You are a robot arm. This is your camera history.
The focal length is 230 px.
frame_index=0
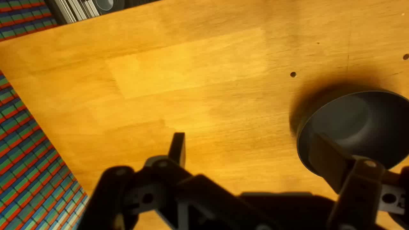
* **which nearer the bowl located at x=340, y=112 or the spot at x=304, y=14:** the spot at x=304, y=14
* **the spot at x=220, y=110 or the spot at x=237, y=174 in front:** the spot at x=220, y=110
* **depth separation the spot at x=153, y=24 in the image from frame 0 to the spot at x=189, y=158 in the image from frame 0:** 14.1 cm
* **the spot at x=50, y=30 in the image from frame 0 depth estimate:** 39.9 cm
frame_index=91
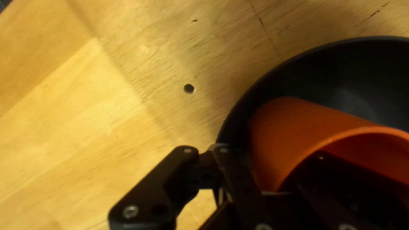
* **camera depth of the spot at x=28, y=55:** 23.1 cm
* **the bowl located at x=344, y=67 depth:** 17.2 cm
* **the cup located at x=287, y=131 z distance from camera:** 12.7 cm
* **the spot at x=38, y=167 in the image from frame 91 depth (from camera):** 27.9 cm
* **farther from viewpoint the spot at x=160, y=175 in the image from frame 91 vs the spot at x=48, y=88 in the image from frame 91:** the spot at x=48, y=88 in the image from frame 91
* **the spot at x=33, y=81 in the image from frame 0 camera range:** 45.7 cm
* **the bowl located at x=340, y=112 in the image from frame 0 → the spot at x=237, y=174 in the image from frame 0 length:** 24.1 cm
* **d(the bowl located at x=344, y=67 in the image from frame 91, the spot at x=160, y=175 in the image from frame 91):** 15.3 cm
